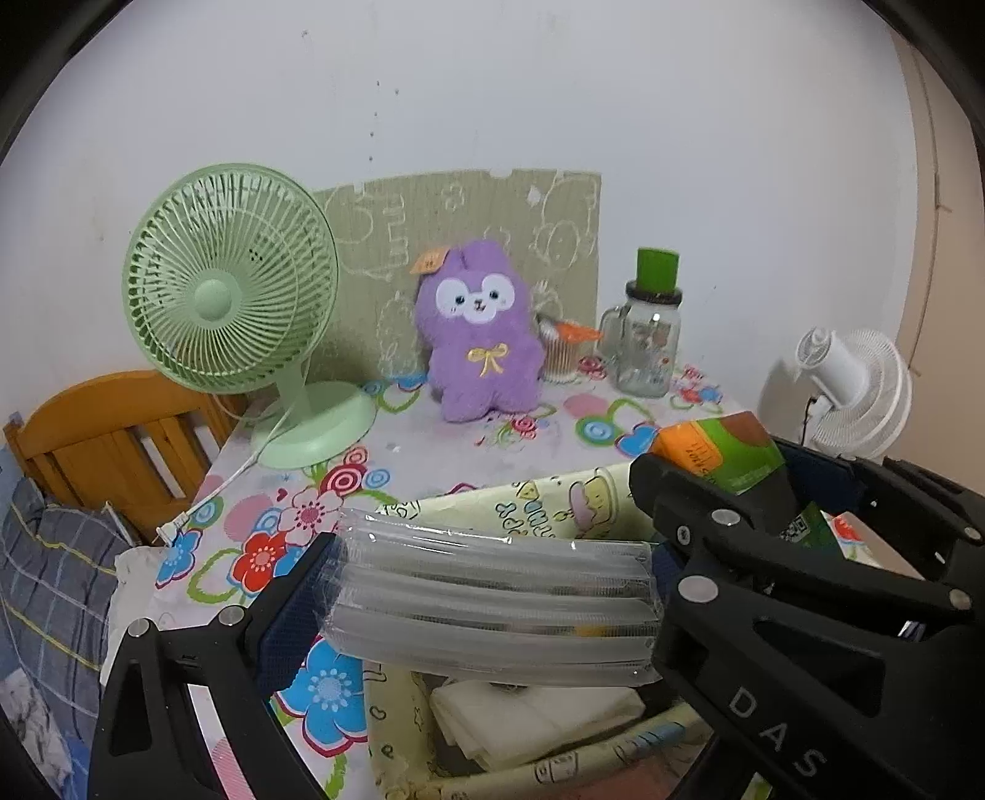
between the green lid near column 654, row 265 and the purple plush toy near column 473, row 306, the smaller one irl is the green lid.
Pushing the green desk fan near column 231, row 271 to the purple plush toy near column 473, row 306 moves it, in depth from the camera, farther
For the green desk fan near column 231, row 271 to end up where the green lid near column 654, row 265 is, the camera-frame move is 38.8 centimeters right, 6.5 centimeters up and 15.7 centimeters forward.
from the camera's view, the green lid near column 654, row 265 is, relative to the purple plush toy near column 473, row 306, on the right.
